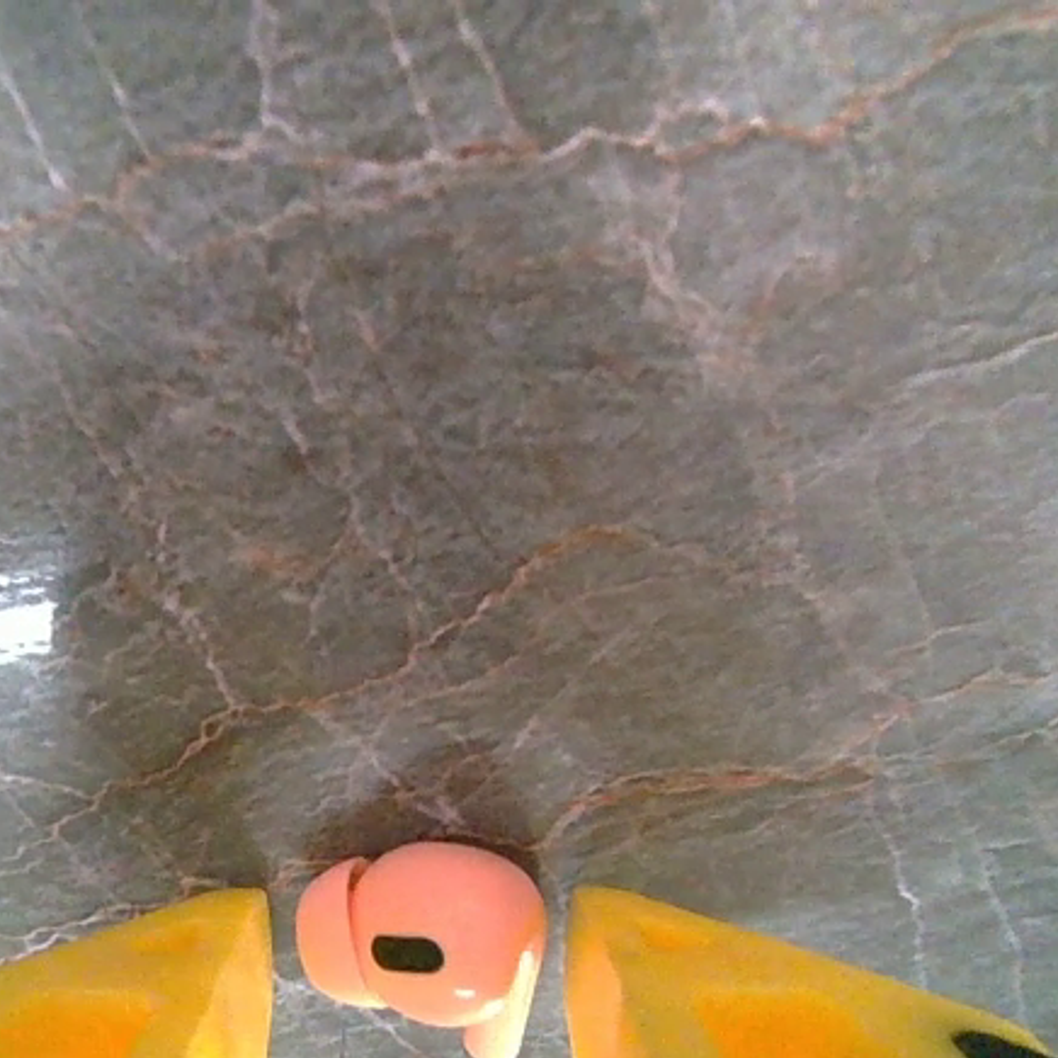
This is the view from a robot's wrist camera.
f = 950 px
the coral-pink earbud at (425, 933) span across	2 cm
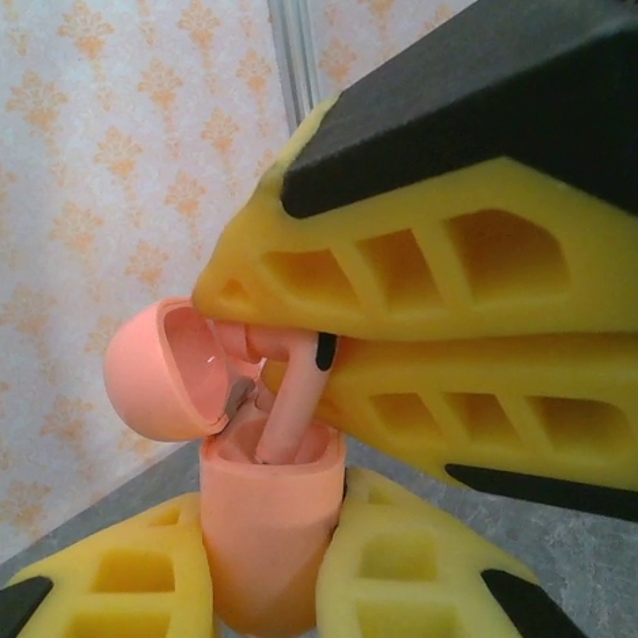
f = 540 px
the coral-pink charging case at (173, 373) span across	2 cm
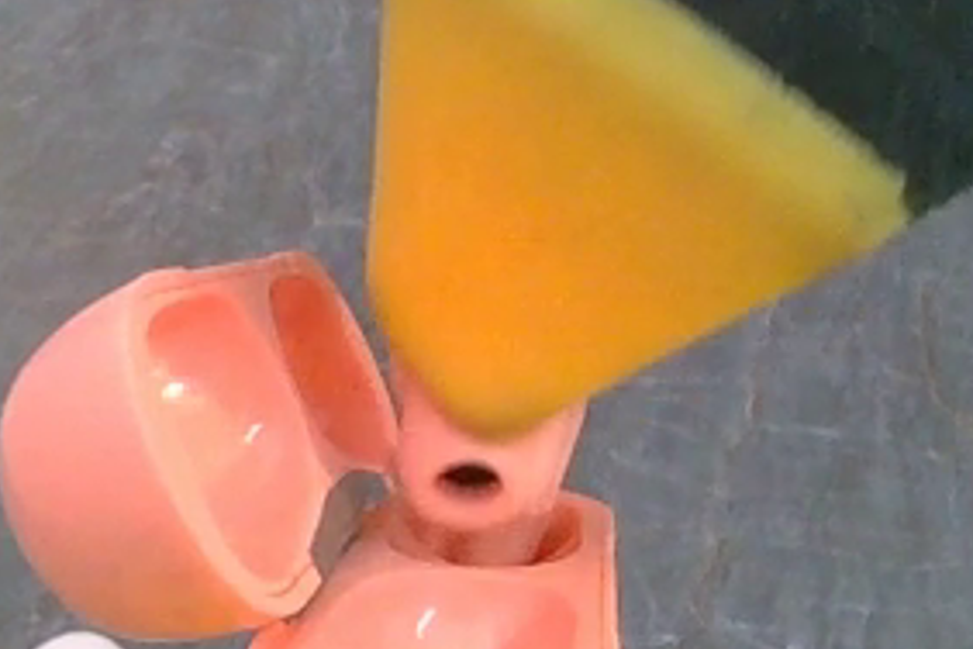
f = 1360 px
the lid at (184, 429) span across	2 cm
